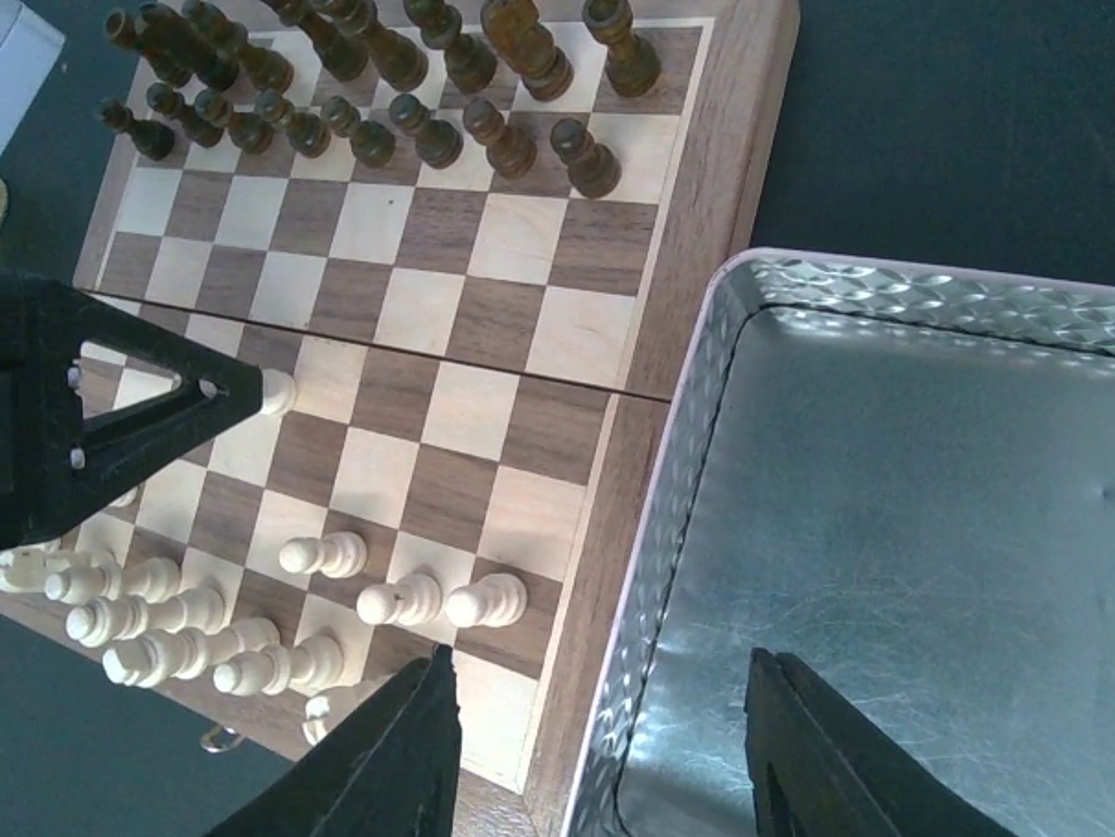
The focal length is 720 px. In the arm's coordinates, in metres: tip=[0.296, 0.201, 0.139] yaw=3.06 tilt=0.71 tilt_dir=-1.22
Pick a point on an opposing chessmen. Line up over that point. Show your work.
Opposing chessmen: at (153, 138)
Spot straight below the gripper: (746, 628)
Offset right in the picture: about -0.233 m
Offset up in the picture: about 0.197 m
Picture right, in the arm's axes = (cos(yaw), sin(yaw)) = (cos(3.06), sin(3.06)) = (-0.997, 0.082)
Picture up, in the arm's axes = (-sin(yaw), cos(yaw)) = (-0.082, -0.997)
Move = offset right * picture right + offset up * picture up = -0.233 * (-0.997, 0.082) + 0.197 * (-0.082, -0.997) = (0.216, -0.216) m
Goal = tip + move = (0.296, 0.201) + (0.216, -0.216) = (0.512, -0.015) m
Length of the move = sqrt(0.216^2 + (-0.216)^2) = 0.305 m
Lined up before the move (within 0.02 m)? 0.305 >= 0.02, so no
